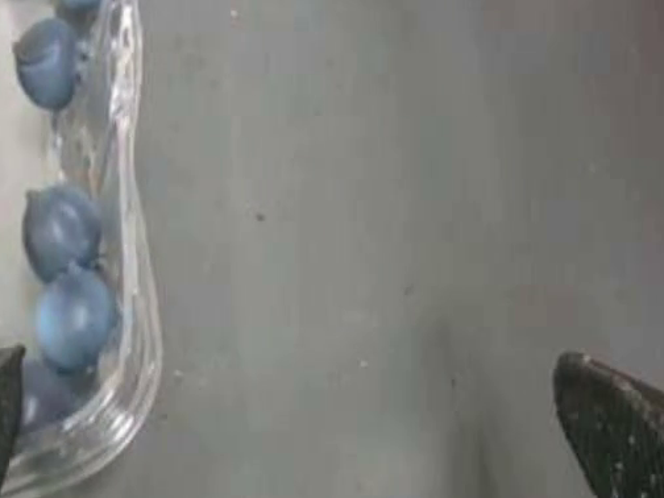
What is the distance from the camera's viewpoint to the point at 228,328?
163 millimetres

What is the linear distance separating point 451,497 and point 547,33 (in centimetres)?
13.1

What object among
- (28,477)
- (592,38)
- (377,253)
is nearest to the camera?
(28,477)

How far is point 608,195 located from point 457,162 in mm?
41

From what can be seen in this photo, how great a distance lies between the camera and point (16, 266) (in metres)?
0.168

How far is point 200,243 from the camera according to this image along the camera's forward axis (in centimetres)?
17.6

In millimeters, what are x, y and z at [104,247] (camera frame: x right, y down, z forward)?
(-64, -1, 172)

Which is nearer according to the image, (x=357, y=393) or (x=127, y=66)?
(x=357, y=393)

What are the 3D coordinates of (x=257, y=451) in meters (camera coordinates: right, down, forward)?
(-0.018, 0.036, 0.147)

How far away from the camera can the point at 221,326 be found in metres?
0.163

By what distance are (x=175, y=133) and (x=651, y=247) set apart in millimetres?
135

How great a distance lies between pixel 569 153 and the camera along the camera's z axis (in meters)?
0.199

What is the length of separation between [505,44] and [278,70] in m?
0.073

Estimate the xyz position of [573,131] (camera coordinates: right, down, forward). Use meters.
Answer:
(0.070, -0.025, 0.204)

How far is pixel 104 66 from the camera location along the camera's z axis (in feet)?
0.683

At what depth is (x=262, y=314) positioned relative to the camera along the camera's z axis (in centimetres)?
16.6

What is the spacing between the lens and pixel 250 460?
14.6 centimetres

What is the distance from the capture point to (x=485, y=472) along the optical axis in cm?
14.8

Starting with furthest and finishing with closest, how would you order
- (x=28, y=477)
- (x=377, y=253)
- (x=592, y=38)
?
1. (x=592, y=38)
2. (x=377, y=253)
3. (x=28, y=477)

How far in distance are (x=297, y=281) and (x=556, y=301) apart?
66 mm

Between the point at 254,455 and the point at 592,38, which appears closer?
the point at 254,455

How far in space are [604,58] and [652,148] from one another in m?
0.030
